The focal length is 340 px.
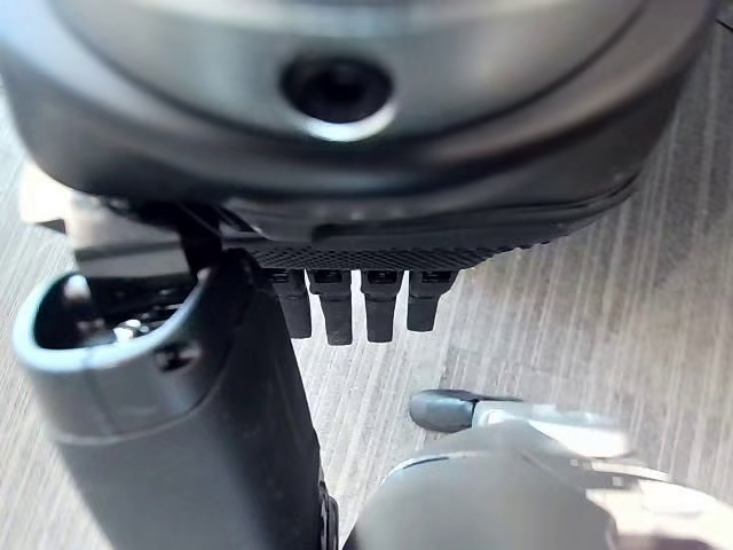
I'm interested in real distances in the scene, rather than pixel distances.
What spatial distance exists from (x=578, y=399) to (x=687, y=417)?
178 mm

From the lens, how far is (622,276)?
1.892 ft

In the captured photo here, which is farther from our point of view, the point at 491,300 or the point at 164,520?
the point at 491,300

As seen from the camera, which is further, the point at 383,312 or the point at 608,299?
the point at 608,299

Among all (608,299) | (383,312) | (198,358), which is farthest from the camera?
(608,299)

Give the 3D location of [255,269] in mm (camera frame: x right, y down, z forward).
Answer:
(-24, -4, 75)

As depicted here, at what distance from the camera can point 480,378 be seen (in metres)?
0.56

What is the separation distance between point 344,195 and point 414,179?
0.45 inches

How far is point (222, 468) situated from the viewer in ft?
0.21

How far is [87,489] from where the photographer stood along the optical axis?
6.2cm

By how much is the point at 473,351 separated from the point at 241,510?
21.50 inches

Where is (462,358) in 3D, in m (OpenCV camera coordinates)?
(0.159, 0.117, 0.573)

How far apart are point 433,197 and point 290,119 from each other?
2.6 centimetres

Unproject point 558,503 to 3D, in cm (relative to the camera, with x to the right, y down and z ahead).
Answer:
(8.5, 9.6, 15.3)

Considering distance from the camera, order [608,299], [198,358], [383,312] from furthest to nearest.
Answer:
[608,299]
[383,312]
[198,358]

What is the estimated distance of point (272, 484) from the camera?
73 millimetres

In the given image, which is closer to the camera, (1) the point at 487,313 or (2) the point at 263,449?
(2) the point at 263,449

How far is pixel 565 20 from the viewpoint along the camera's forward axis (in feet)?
0.14

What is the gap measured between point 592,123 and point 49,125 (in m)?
0.08

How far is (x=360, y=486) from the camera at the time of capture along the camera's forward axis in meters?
0.56

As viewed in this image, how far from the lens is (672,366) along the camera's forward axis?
1.832 ft

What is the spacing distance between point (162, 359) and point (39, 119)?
3.8 centimetres

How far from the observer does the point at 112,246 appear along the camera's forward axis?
59 mm
